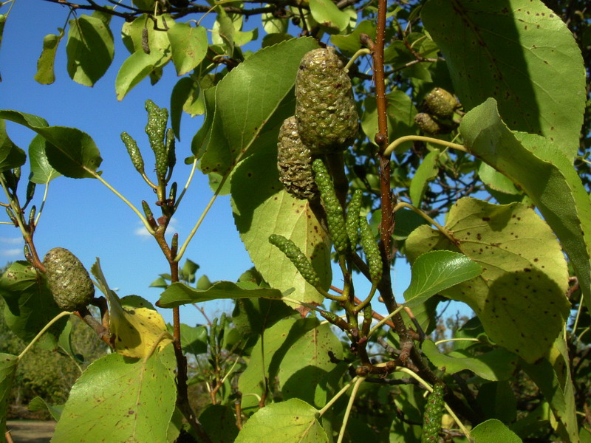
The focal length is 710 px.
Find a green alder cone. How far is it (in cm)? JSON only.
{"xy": [325, 102], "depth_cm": 14.0}
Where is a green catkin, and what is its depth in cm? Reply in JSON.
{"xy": [331, 207], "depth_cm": 13.9}
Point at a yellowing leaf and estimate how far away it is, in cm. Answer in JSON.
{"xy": [132, 322], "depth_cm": 17.4}
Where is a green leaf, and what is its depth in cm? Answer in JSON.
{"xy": [506, 272], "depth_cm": 16.9}
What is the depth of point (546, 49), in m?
0.168
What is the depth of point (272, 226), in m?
0.179
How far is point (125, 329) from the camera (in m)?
0.170
